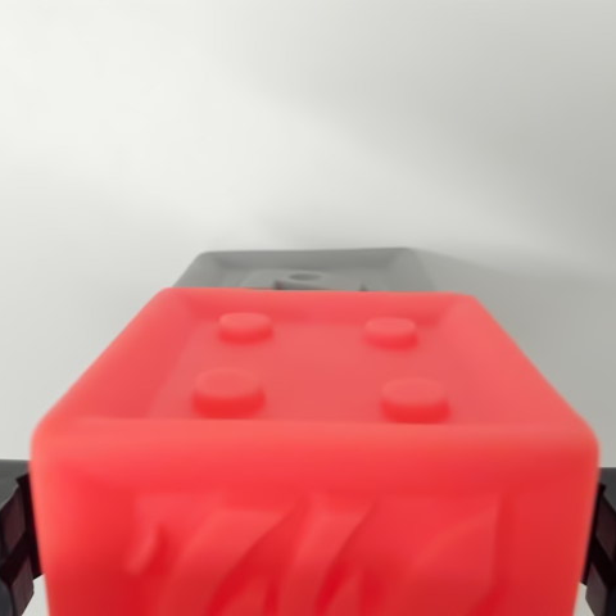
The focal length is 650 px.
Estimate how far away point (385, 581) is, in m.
0.07
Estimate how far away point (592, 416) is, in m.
0.18
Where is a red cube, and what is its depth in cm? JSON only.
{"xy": [270, 452], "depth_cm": 6.4}
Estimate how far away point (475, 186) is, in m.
0.16
